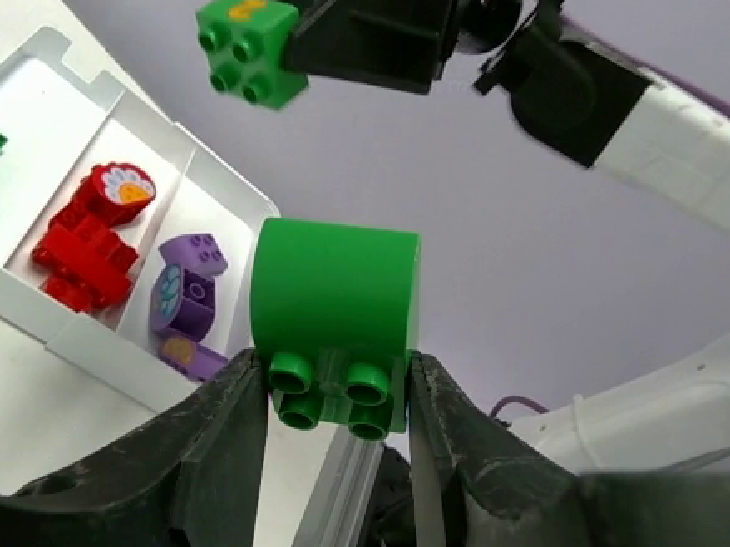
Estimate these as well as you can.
Q: Estimate the camera's range to the rounded lego at (336, 288).
A: Estimated at 124 millimetres.
Q: What's the range from the camera to the surface at (335, 137)?
A: About 725 millimetres.
Q: Camera distance of the surface at (145, 502)?
A: Approximately 65 millimetres.
Q: What is the distance between the camera and the surface at (536, 393)?
A: I'd estimate 820 millimetres.
Q: Give me the depth of the surface at (311, 278).
A: That's 125 millimetres.
